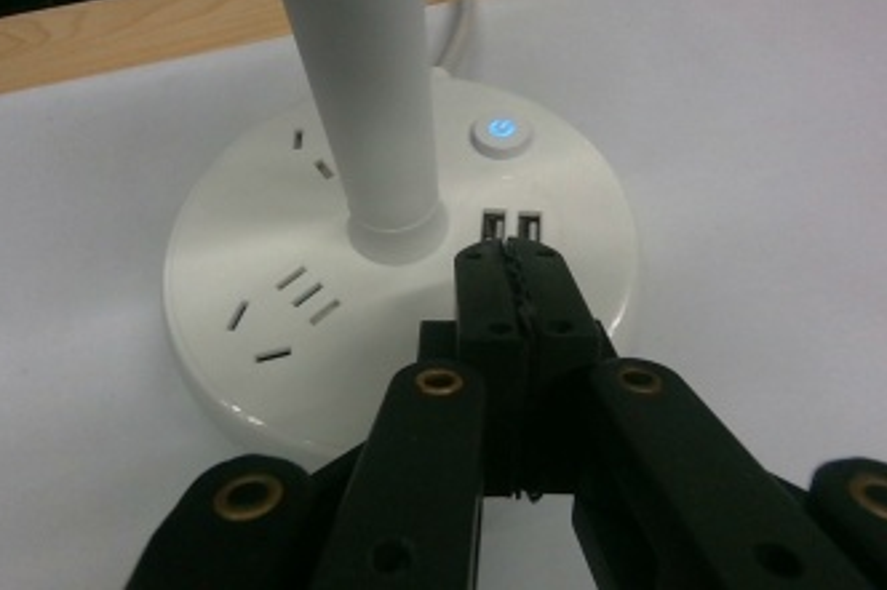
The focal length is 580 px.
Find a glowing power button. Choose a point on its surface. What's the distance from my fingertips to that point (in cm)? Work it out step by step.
Where the fingertips would meet: at (498, 308), depth ≈ 11.4 cm
Glowing power button: at (500, 129), depth ≈ 15.7 cm
Forward = object depth - fingertip depth = 15.7 - 11.4 = 4.3 cm
Right of the fingertips ≈ 0.4 cm
Down from the fingertips ≈ -4.5 cm
Distance = sqrt(forward^2 + right^2 + down^2) = sqrt(4.3^2 + 0.4^2 + (-4.5)^2) = 6.2 cm
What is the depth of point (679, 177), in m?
0.187
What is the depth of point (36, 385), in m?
0.156
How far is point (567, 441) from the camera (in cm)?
8.2
